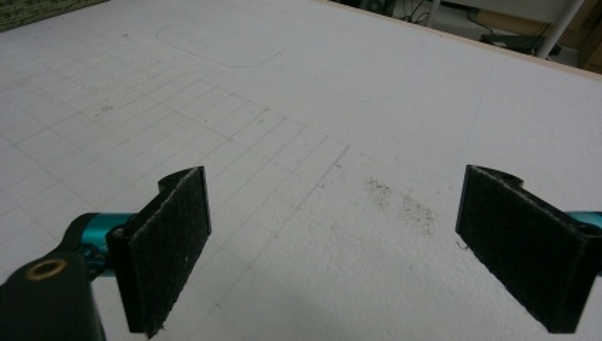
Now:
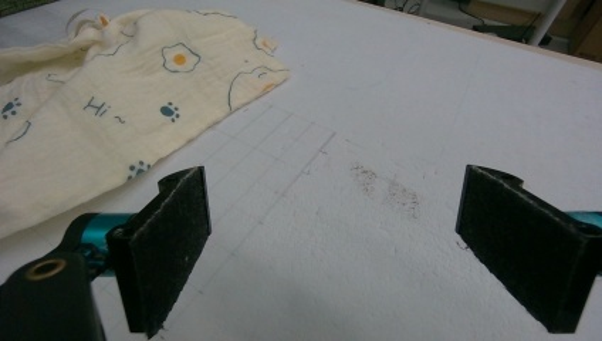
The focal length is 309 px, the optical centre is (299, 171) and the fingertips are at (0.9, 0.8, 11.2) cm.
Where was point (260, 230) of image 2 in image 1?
[276, 244]
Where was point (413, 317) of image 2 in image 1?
[430, 336]
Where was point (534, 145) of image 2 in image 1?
[549, 161]
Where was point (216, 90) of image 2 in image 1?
[229, 100]
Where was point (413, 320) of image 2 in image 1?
[430, 339]
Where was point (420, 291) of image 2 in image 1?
[436, 310]
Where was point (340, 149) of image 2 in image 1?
[354, 163]
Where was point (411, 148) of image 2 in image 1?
[424, 163]
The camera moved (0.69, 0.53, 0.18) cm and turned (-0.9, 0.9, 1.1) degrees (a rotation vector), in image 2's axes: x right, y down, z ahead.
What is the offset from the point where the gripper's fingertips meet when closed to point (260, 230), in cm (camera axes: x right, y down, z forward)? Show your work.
Match in image 1: (276, 244)
Lens distortion: small
Without the rotation = (276, 244) rotated by (0.9, -0.9, -1.1) degrees = (273, 239)
Parallax in x = 273 − 260 = 13 px
Pixels from centre = 273 − 299 = -26 px
Depth = (focal length × move right − pixels from centre × move ahead) ÷ parallax = (309 × 0.69 − (-26) × 0.18) ÷ 13 = (213.21 − (-4.68)) ÷ 13 = 217.89 ÷ 13 = 16.8 cm
Right of the camera = (x − centre x) × depth ÷ focal length = (260 − 299) × 16.8 ÷ 309 = -2.1 cm
Down from the camera = (y − centre y) × depth ÷ focal length = (230 − 171) × 16.8 ÷ 309 = 3.2 cm
From the fingertips = (right, down, depth) − fingertips = (-2.1, 3.2, 16.8) − (0.9, 0.8, 11.2) = (-3.0, 2.4, 5.6) cm
Would closing now pinch that exact spot? no
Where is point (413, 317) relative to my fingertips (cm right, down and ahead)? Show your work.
Match in image 1: (430, 336)
Lens distortion: small, but there's too little parallax to triangulate reliably
Depth by eye ≈ 14.5 cm
Right of the camera = (x − centre x) × depth ÷ focal length = (413 − 299) × 14.5 ÷ 309 = 5.3 cm
Down from the camera = (y − centre y) × depth ÷ focal length = (317 − 171) × 14.5 ÷ 309 = 6.9 cm
From the fingertips = (right, down, depth) − fingertips = (5.3, 6.9, 14.5) − (0.9, 0.8, 11.2) = (4.4, 6.1, 3.3) cm
Would closing now pinch that exact spot? no
